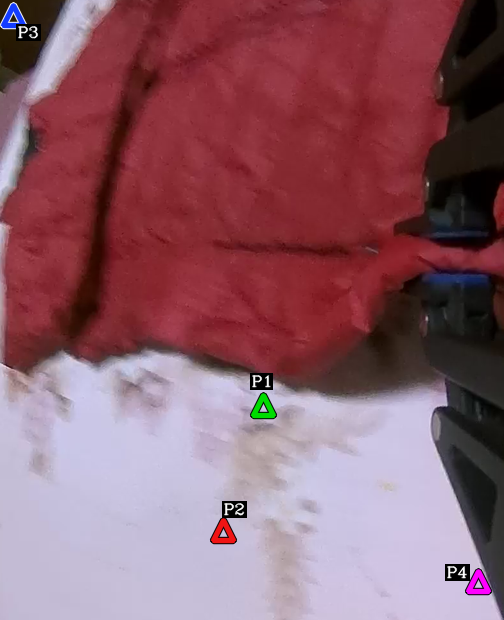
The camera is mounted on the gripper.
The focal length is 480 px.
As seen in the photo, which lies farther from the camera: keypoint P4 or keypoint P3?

Keypoint P3 lies farther out.

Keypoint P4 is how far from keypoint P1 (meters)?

Close to 0.130 m.

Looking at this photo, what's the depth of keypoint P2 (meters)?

The camera is 0.230 m from keypoint P2.

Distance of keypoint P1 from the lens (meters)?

Around 0.231 m.

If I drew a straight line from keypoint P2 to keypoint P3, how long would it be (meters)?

I'd say 3.561 m.

